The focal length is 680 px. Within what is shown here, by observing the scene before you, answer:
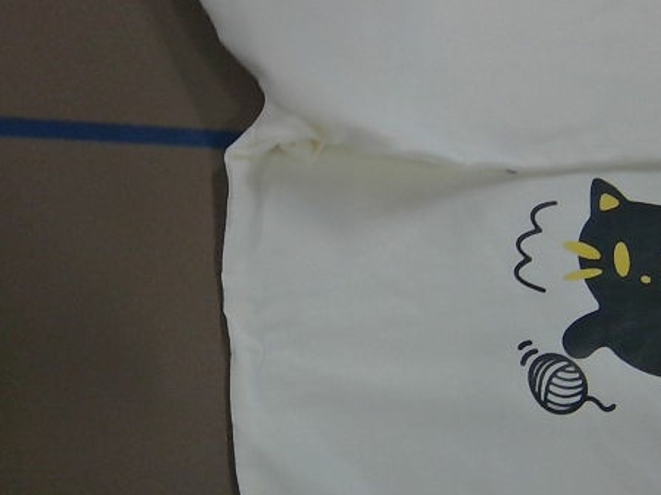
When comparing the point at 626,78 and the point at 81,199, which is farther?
the point at 626,78

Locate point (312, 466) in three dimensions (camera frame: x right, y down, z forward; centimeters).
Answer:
(-0.8, 9.7, 30.0)

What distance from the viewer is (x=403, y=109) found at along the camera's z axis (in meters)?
0.35

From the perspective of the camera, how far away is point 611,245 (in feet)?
1.21

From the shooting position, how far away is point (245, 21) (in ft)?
1.13

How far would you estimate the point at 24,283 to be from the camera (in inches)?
11.51

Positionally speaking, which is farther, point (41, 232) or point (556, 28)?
point (556, 28)

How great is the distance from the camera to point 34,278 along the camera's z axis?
0.29m

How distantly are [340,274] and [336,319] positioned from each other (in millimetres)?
22

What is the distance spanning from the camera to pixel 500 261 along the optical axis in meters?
0.34

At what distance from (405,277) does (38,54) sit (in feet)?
0.67

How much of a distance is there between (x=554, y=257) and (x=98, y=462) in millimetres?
240

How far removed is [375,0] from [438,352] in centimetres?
19.3

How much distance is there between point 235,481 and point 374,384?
0.08 m

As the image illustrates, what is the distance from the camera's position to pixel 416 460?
31.1 centimetres

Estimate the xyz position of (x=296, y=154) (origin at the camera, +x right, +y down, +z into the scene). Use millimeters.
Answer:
(-17, -46, 336)

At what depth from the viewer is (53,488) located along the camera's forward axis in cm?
27.3

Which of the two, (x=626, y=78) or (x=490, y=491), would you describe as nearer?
(x=490, y=491)

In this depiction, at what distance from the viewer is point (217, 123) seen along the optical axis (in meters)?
0.34

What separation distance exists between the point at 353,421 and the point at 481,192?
0.13m

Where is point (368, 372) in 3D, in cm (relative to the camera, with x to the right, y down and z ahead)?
(1.8, 5.8, 31.6)

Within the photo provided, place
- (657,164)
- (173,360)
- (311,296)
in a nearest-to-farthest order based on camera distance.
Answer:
1. (173,360)
2. (311,296)
3. (657,164)

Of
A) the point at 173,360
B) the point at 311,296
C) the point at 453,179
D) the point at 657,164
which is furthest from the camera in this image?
the point at 657,164
